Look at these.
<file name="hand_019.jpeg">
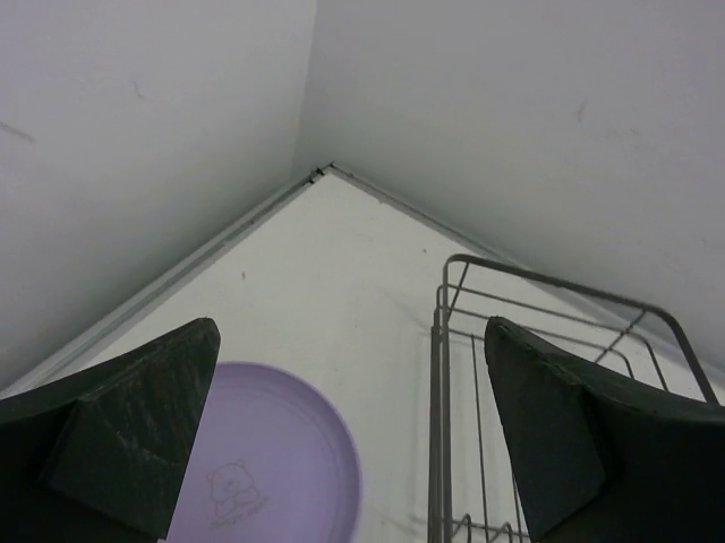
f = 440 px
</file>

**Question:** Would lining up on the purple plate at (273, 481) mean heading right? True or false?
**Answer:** false

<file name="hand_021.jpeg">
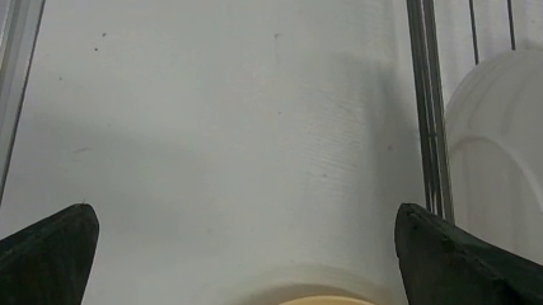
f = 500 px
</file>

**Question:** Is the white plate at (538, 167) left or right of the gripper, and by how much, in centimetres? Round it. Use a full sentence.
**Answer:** Compared with the fingertips, the white plate at (538, 167) sits off to the side by 14 centimetres right.

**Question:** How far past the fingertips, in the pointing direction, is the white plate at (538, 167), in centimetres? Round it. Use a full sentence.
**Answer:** Along the tool axis, the white plate at (538, 167) sits beyond the tool tip by 7 centimetres.

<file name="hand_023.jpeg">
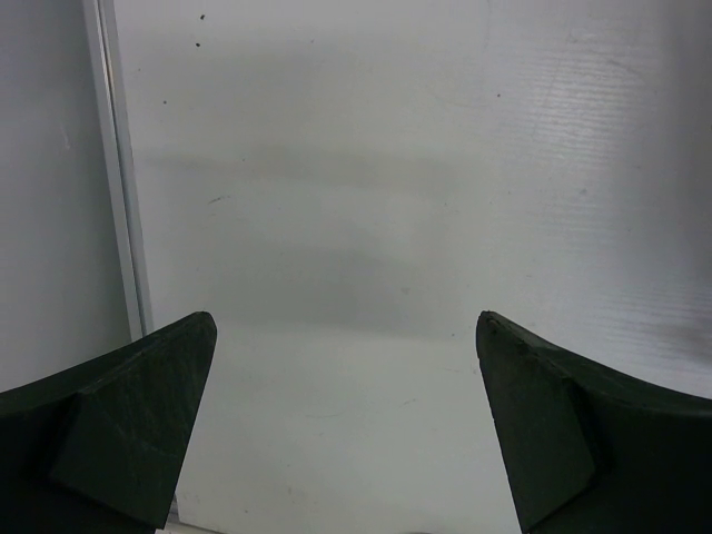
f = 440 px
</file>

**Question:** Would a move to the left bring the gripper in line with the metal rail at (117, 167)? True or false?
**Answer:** true

